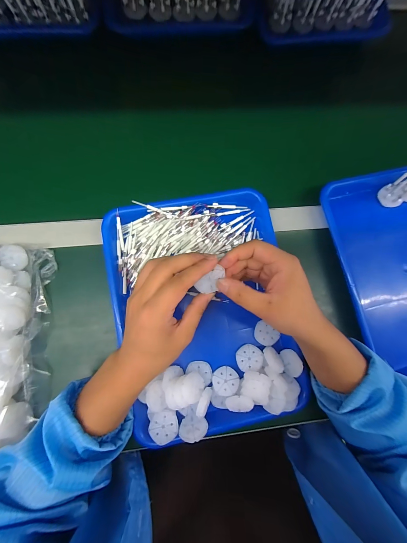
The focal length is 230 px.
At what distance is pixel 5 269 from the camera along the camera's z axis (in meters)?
0.331

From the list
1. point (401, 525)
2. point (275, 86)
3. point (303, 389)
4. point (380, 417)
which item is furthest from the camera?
point (275, 86)

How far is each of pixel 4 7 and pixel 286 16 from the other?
17.82 inches

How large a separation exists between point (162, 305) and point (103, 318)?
16.8 cm

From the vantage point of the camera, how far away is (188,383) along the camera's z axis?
302 mm

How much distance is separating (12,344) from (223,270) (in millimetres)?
292

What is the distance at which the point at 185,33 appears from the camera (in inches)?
16.57

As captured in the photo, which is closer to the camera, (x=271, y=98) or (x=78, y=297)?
(x=78, y=297)

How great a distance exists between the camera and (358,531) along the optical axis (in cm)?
20.6

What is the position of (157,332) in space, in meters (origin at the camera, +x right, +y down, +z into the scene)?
(-0.047, 0.062, 0.233)

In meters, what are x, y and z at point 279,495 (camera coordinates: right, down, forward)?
(0.091, 0.269, 0.270)

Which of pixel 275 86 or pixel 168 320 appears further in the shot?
pixel 275 86

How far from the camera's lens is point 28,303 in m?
0.321

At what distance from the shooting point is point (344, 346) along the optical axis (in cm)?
26.9

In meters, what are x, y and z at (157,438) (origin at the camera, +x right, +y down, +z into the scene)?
(-0.061, 0.218, 0.297)

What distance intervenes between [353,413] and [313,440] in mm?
94

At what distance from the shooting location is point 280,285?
9.71 inches

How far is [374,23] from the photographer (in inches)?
16.60

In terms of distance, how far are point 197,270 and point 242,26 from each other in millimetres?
461

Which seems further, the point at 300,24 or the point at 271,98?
the point at 271,98

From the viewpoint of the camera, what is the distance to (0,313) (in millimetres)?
294

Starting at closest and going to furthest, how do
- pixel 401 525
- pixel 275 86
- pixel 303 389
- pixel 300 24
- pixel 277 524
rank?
pixel 401 525 < pixel 277 524 < pixel 303 389 < pixel 300 24 < pixel 275 86

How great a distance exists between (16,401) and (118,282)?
0.674 ft
